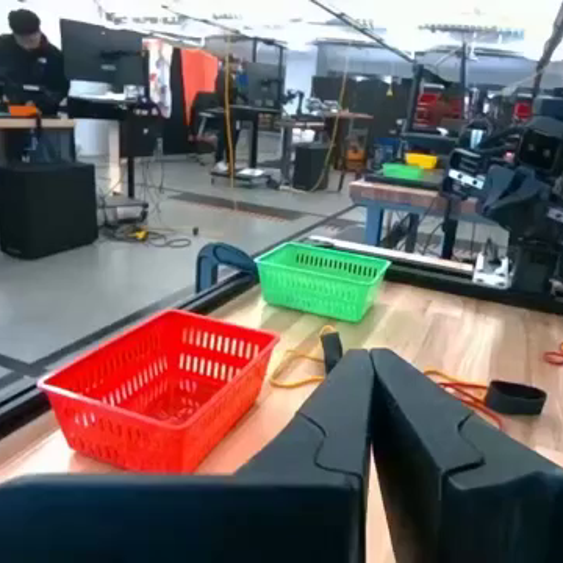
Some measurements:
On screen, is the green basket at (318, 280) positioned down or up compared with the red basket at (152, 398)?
up
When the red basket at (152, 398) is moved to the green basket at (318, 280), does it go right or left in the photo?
right
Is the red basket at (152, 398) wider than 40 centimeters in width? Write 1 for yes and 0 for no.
0
